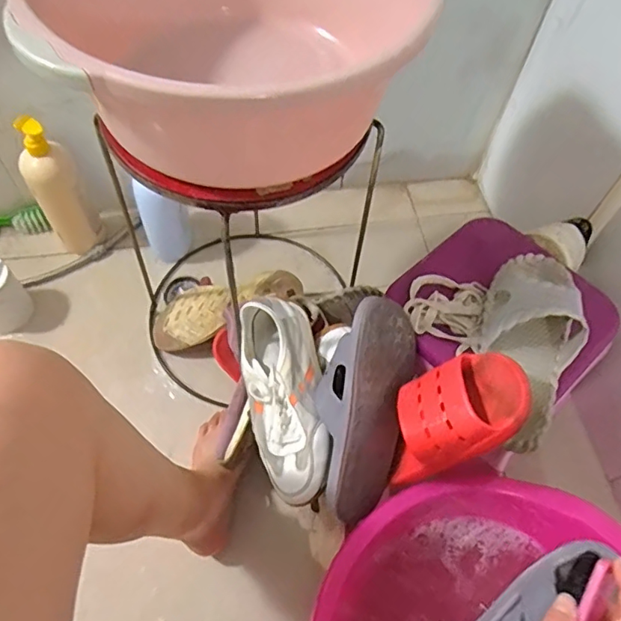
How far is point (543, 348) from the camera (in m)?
0.56
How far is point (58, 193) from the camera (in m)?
0.85
